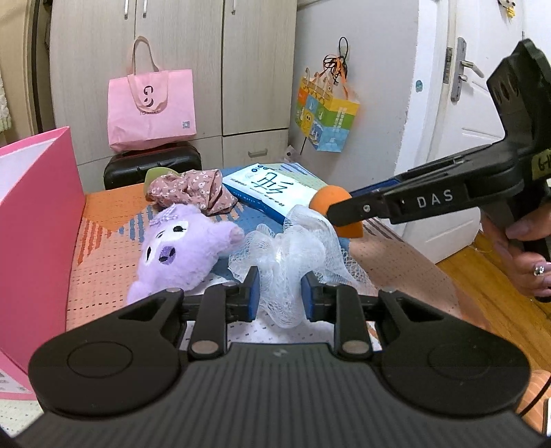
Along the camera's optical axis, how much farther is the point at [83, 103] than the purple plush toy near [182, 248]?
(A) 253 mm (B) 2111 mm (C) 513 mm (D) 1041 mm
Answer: C
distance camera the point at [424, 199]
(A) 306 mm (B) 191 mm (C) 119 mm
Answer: C
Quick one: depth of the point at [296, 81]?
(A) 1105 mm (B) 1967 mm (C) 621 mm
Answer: A
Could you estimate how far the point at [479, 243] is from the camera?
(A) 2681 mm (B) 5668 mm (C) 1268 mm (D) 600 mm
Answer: C
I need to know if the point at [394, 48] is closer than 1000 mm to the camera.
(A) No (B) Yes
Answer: B
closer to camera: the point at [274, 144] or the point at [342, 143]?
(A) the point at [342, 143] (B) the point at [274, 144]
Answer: A
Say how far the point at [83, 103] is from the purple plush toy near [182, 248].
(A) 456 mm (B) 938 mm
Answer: B
